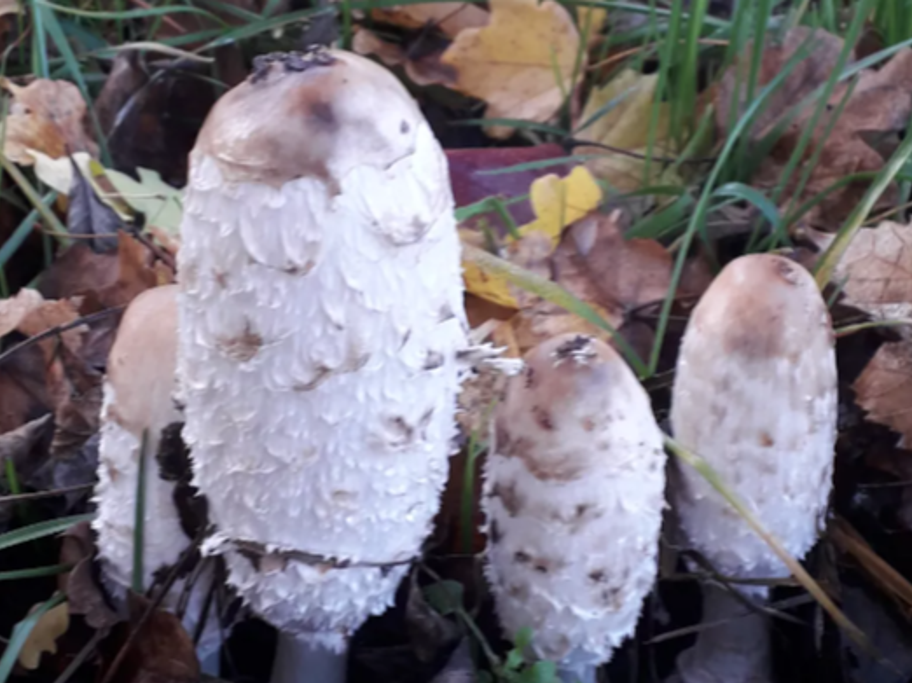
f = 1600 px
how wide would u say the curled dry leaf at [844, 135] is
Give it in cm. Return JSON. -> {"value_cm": 6.5}
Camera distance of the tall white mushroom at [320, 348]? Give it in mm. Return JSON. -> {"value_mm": 347}
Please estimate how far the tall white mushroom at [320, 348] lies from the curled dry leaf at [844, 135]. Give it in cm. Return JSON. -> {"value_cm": 26.1}
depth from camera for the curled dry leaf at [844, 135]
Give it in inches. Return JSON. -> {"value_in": 21.2}
